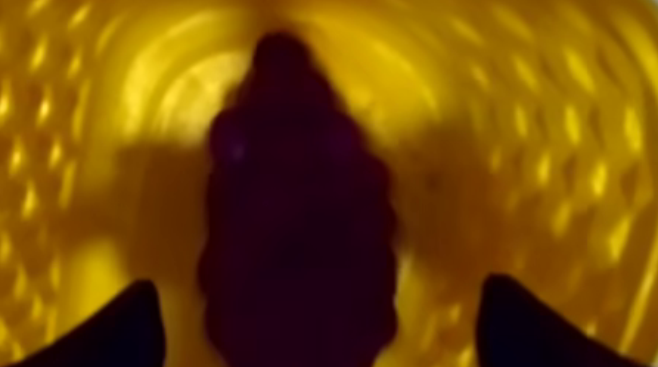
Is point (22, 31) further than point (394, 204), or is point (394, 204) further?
point (394, 204)

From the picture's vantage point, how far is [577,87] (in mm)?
142

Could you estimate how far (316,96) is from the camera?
7.22 inches

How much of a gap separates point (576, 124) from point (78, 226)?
0.510 ft

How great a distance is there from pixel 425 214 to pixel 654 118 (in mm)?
94

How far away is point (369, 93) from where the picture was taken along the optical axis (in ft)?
0.637

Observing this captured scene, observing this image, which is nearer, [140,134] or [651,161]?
[651,161]

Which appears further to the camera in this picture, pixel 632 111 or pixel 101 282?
pixel 101 282

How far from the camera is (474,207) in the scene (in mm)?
191

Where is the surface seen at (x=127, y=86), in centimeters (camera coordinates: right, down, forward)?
(-6.6, -3.1, 17.7)

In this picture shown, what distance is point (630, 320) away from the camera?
13.4 cm

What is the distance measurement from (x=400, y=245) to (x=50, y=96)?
128 millimetres

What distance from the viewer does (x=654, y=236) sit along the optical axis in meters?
0.130

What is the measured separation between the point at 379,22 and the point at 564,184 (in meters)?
0.078

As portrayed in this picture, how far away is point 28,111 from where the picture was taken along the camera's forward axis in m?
0.128

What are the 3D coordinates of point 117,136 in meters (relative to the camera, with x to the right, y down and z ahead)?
(-0.070, -0.015, 0.179)

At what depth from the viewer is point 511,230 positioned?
17.8 cm
